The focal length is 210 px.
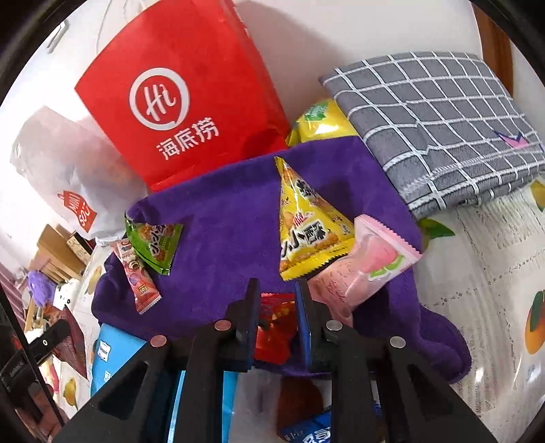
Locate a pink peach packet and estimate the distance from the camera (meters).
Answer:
(361, 273), 0.109 meters

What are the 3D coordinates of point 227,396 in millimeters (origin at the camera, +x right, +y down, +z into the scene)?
(-22, 74, 72)

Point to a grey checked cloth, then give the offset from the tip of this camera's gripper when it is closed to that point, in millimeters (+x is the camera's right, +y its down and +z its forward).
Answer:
(439,126), offset (176, -151, 26)

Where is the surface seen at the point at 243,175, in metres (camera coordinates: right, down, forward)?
(-0.040, -0.068, 0.245)

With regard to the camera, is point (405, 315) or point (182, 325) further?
point (182, 325)

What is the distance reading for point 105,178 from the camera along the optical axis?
249 millimetres

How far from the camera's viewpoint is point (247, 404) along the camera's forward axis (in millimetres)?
76

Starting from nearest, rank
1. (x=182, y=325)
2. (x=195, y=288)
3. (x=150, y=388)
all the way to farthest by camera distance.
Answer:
(x=150, y=388), (x=182, y=325), (x=195, y=288)

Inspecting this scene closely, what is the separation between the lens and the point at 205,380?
50 millimetres

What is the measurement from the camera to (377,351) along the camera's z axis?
0.209 ft

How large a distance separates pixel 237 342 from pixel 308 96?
337 millimetres

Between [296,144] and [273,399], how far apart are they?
253 mm

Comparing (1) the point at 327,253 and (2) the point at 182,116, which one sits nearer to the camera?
(1) the point at 327,253

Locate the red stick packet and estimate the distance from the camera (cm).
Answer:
(136, 279), 20.0 cm

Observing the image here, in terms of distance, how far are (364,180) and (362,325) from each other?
116 millimetres

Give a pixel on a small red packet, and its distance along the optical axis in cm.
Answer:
(274, 327), 10.4 cm

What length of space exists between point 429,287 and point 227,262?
17.5 centimetres

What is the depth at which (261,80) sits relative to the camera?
18.8cm

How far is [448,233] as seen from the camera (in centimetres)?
13.1

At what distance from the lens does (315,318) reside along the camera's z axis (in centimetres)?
8.4

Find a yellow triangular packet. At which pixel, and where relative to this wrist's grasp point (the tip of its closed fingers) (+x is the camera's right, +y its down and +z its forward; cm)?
(307,225), offset (2.0, -4.1, 1.5)

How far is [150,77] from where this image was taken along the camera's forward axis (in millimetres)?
154

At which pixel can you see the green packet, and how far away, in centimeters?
[155,244], 21.6 centimeters
